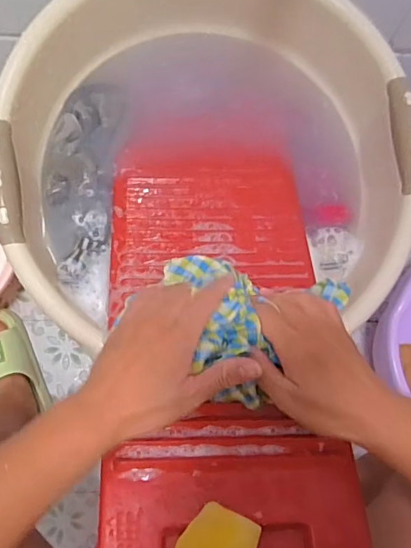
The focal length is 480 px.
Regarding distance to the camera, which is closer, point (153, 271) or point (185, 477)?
point (185, 477)

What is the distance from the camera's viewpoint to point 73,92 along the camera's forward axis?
0.557 m

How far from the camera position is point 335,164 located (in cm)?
57.4

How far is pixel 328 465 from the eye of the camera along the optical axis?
1.157 feet

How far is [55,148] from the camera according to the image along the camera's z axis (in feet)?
1.776

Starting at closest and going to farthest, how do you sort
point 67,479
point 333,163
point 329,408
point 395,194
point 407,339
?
point 67,479
point 329,408
point 395,194
point 333,163
point 407,339

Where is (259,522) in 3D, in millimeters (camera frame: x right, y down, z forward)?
(39, 180, 322)

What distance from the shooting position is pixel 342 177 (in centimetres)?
57.1

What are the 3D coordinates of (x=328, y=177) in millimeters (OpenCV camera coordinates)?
(136, -104, 568)

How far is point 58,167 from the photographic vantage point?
535 millimetres

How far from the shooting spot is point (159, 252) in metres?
0.475

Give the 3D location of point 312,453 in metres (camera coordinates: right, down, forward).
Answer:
(0.083, 0.140, 0.357)

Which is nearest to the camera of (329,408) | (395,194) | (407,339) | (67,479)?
(67,479)

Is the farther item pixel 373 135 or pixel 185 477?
pixel 373 135

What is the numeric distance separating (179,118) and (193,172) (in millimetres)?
69

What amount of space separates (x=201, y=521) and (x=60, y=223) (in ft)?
1.140

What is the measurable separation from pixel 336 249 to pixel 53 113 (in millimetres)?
340

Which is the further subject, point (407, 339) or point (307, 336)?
point (407, 339)

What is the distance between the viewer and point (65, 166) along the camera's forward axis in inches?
21.01

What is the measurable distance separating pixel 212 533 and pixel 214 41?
0.529m

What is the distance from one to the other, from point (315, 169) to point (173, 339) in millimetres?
318

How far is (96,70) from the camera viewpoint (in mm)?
574

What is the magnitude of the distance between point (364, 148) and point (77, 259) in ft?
1.111
